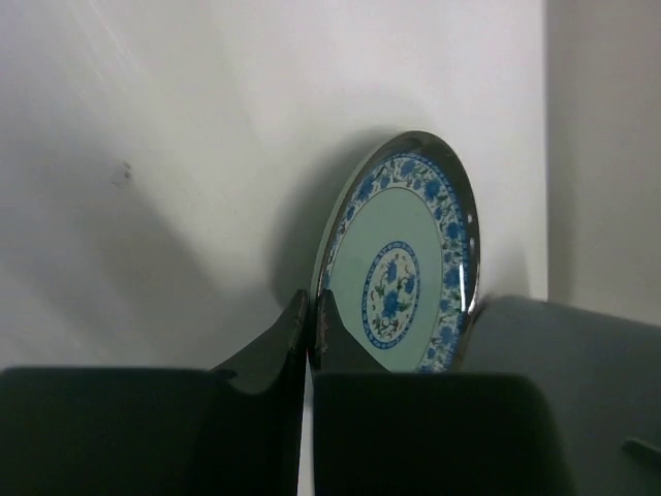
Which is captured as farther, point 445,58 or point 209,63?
point 445,58

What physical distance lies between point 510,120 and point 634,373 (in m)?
0.17

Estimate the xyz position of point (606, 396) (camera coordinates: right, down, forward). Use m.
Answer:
(0.154, 0.080, 0.223)

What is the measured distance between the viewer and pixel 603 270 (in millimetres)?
412

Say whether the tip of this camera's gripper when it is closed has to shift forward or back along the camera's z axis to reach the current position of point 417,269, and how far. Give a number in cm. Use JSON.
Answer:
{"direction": "forward", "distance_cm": 6.6}

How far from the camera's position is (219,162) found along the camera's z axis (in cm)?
13.8

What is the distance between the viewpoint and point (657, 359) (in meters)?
0.23

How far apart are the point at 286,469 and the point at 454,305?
187mm

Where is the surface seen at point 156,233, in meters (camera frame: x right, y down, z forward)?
(-0.056, -0.006, 0.129)

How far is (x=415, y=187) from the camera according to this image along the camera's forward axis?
198 mm

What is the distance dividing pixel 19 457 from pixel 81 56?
10.8 centimetres

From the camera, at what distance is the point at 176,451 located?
0.03 meters

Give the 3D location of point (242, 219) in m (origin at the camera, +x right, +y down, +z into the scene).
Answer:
(-0.033, -0.012, 0.150)

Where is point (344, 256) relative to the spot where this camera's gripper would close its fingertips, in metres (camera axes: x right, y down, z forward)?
(0.012, -0.014, 0.026)

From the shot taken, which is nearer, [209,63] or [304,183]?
[209,63]

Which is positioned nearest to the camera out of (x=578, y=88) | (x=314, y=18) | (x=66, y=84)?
(x=66, y=84)

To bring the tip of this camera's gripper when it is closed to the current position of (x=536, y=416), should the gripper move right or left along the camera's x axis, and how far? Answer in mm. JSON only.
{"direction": "right", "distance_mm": 23}

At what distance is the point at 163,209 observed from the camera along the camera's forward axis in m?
0.13

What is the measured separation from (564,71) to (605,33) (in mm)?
35

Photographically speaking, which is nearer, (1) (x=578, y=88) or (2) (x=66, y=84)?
(2) (x=66, y=84)

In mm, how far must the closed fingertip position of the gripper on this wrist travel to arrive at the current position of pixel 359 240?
42

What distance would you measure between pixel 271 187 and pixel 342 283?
52 millimetres

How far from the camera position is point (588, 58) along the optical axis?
293mm

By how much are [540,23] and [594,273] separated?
0.881ft

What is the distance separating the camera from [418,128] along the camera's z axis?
20.9cm

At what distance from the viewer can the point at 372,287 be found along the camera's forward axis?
193 millimetres

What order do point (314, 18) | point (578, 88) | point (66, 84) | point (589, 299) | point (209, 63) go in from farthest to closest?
point (589, 299) → point (578, 88) → point (314, 18) → point (209, 63) → point (66, 84)
